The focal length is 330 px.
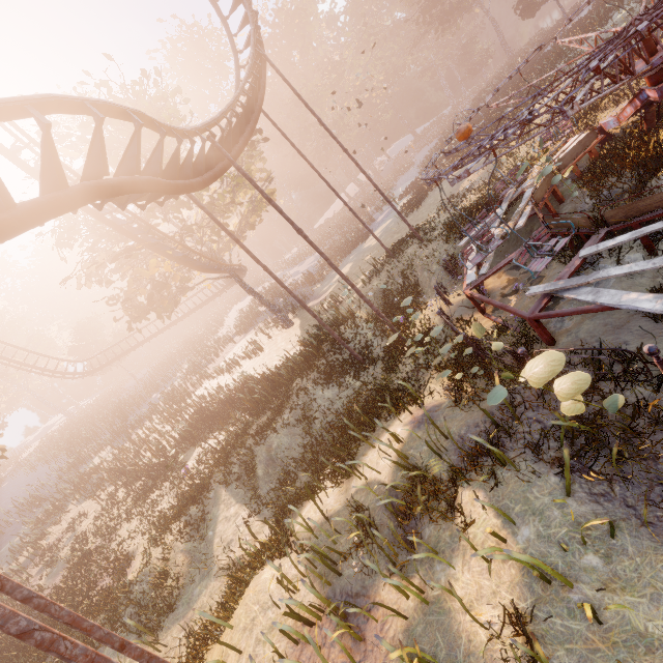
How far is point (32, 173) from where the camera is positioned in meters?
13.8

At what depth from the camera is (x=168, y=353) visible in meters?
56.1

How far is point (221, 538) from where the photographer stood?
35.7 ft

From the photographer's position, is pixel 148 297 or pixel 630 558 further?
pixel 148 297

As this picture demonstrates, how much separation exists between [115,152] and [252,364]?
16.3 metres

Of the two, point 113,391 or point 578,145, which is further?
point 113,391

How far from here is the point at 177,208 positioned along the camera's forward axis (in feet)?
59.6

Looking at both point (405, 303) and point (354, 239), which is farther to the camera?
point (354, 239)

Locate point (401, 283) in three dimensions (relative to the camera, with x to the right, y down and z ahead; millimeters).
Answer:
(3632, -2502, 17219)

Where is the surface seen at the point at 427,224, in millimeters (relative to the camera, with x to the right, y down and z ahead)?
(5641, -6312, 19516)

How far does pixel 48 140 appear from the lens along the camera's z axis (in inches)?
205

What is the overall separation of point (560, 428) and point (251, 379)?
18.4 metres

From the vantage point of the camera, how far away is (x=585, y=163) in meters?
11.6

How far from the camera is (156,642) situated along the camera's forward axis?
941 centimetres

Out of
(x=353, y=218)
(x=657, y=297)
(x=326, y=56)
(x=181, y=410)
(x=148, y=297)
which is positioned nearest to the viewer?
(x=657, y=297)

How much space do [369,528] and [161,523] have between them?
10718mm

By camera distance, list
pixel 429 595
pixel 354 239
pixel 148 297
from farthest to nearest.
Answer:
pixel 354 239 > pixel 148 297 > pixel 429 595

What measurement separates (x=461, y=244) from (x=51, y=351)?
238ft

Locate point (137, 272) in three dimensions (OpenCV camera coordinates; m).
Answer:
(-11.89, -3.58, 20.30)

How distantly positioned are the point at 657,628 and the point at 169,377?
134 ft

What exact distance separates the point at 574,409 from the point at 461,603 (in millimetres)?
3133

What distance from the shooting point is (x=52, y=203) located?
550cm

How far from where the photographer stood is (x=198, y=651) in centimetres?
840
